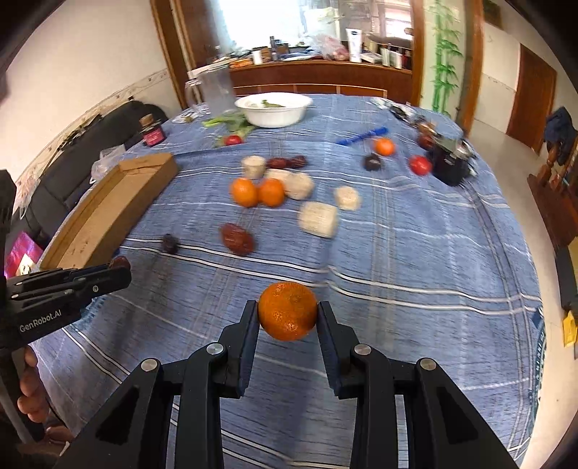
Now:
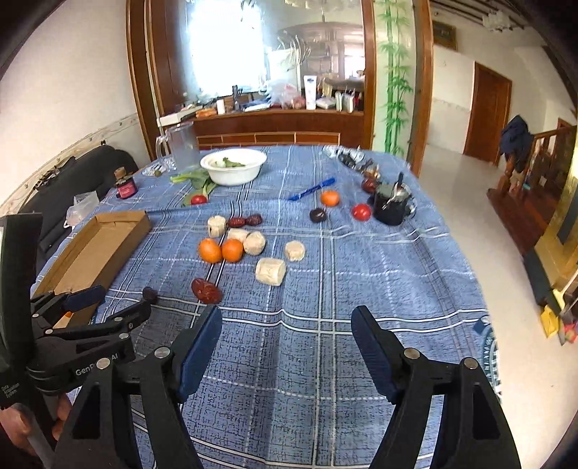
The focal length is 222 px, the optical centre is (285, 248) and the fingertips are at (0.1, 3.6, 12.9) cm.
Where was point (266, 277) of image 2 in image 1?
[312, 226]
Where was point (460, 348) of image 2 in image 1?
[518, 340]
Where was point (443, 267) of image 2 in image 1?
[505, 242]
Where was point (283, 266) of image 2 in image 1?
[332, 214]
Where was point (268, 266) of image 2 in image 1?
[314, 212]
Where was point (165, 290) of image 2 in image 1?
[187, 237]
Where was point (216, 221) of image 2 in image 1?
[253, 161]
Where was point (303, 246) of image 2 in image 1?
[357, 194]
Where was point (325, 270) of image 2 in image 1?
[382, 223]
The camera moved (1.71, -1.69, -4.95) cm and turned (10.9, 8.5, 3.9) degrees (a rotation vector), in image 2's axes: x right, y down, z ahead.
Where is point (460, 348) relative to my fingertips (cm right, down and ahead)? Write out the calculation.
In image 1: (518, 340)
Lens distortion: too large to triangulate
Depth ~ 16.5 cm
Right of the camera ~ 18.8 cm
Down from the camera ~ 10.7 cm
Offset = (right, down, depth) - fingertips = (18.8, 10.7, 16.5) - (0.1, 3.6, 12.9) = (18.7, 7.1, 3.6) cm
Between the fingers? no
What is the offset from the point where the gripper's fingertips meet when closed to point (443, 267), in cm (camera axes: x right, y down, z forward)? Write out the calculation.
In image 1: (505, 242)
Lens distortion: too large to triangulate
Depth ~ 25.4 cm
Right of the camera ~ 22.2 cm
Down from the camera ~ 2.7 cm
Offset = (right, down, depth) - fingertips = (22.2, 2.7, 25.4) - (0.1, 3.6, 12.9) = (22.1, -0.9, 12.5) cm
Between the fingers? no
